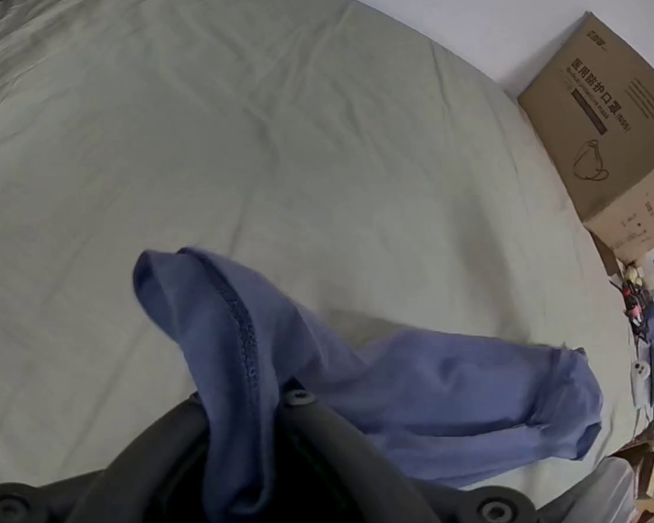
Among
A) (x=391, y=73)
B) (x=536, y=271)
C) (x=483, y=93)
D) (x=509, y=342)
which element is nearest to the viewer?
(x=509, y=342)

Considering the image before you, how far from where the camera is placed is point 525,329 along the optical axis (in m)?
0.426

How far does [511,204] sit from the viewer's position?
562 mm

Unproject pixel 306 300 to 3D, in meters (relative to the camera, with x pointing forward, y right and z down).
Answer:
(0.279, -0.017, 0.033)

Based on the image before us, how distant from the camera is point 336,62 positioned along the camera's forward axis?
500 millimetres

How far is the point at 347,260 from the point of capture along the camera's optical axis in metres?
0.319

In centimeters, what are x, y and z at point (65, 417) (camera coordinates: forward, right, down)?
(15.2, -16.0, 10.8)

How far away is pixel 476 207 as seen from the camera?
1.594 feet

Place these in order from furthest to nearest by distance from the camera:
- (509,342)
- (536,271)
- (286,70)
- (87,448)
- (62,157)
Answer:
(536,271) > (286,70) > (509,342) > (62,157) > (87,448)

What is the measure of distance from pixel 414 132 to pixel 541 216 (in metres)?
0.363

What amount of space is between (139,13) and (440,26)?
944mm

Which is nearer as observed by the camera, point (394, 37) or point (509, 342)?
point (509, 342)

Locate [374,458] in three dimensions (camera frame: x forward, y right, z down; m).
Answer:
(0.069, 0.013, 0.045)

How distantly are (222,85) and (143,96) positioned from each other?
0.333ft

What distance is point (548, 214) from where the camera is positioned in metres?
0.659

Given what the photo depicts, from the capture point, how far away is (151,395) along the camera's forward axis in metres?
0.190

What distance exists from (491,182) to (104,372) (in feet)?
2.047

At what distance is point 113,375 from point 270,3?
2.306ft

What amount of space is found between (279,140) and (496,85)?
1.079 meters

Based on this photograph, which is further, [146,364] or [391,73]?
[391,73]

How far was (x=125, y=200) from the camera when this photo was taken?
236 millimetres

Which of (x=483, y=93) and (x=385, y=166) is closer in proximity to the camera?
(x=385, y=166)

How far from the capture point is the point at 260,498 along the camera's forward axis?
80mm
